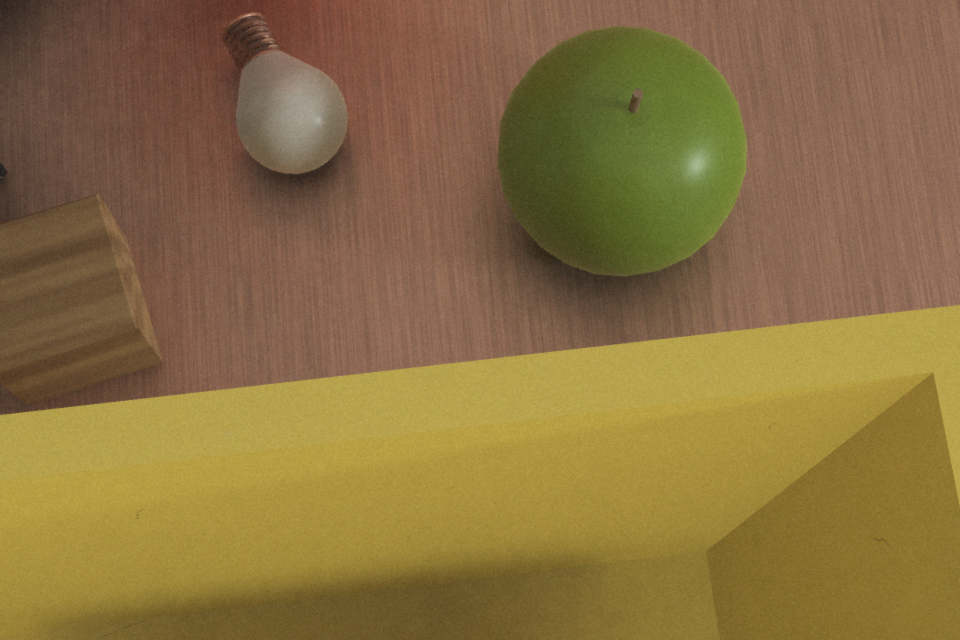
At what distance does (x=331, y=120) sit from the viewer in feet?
1.481

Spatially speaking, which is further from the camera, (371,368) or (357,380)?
(371,368)

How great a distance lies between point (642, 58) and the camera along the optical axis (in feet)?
1.378

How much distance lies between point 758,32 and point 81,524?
288 mm

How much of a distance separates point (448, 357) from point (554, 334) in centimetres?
3.1

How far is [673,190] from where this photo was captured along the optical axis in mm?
415

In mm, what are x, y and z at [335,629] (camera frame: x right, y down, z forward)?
(-39, 83, 438)

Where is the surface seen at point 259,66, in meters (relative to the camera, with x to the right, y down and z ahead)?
(-0.061, -0.071, 0.455)

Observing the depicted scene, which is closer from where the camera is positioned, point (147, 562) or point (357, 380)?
point (357, 380)

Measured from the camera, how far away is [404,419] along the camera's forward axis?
9.12 inches

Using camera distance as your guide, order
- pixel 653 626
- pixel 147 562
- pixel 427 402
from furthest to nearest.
pixel 653 626
pixel 147 562
pixel 427 402

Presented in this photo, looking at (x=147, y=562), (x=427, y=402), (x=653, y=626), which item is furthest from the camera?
(x=653, y=626)

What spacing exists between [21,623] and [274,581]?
7.1 cm

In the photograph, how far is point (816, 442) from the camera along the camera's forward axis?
28.4 cm

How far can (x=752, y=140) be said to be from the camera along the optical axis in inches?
18.84

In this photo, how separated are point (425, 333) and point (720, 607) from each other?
111 mm

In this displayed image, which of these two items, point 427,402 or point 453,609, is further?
point 453,609

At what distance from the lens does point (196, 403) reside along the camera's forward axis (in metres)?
0.232

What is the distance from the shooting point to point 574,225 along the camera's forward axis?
0.422 m

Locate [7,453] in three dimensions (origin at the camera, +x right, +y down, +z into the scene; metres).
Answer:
(-0.066, 0.019, 0.230)

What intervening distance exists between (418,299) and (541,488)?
17.4cm

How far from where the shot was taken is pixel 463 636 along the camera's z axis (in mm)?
438

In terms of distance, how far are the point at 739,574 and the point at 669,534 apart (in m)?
0.021
